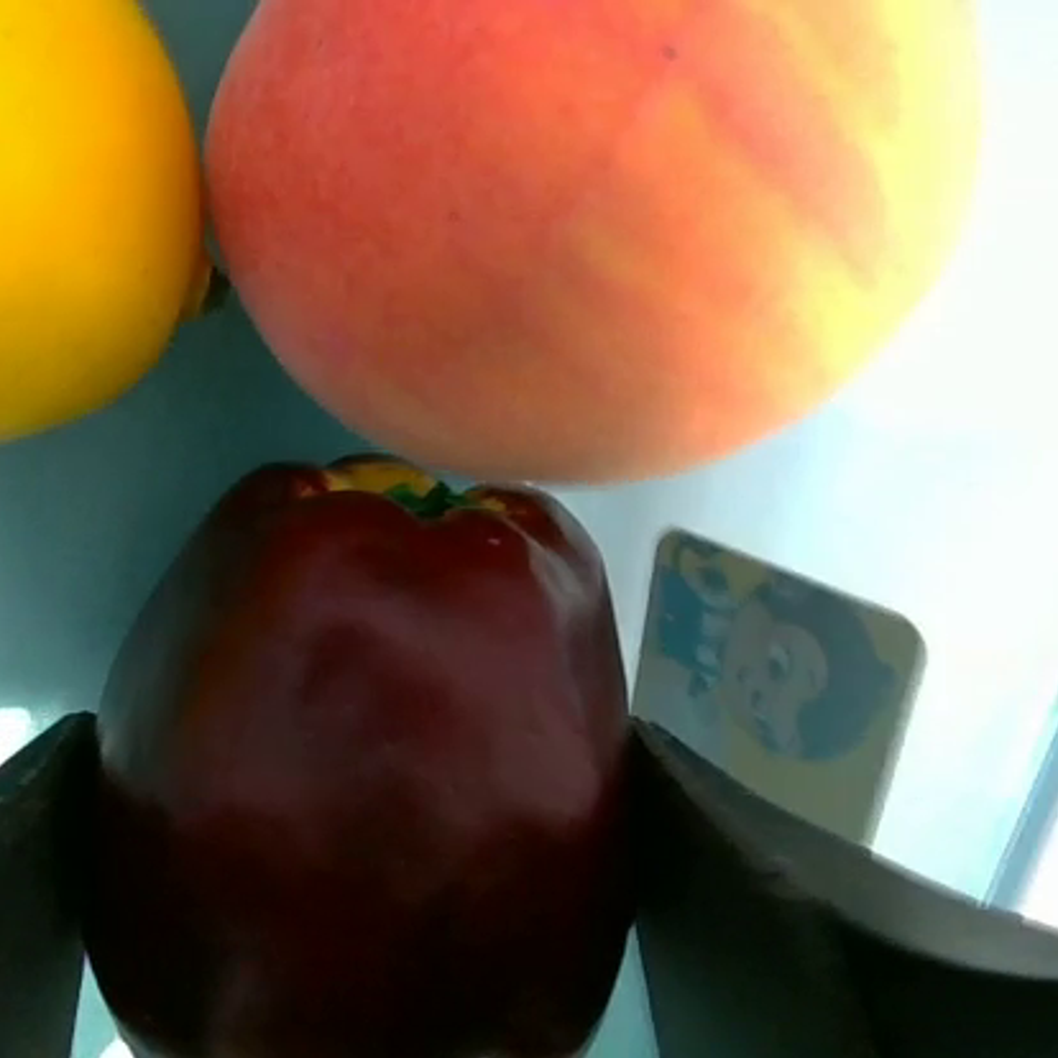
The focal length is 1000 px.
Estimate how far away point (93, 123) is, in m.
0.085
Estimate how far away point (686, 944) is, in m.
0.114
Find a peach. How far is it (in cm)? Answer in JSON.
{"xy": [555, 241], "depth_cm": 8.5}
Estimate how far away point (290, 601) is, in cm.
10.3
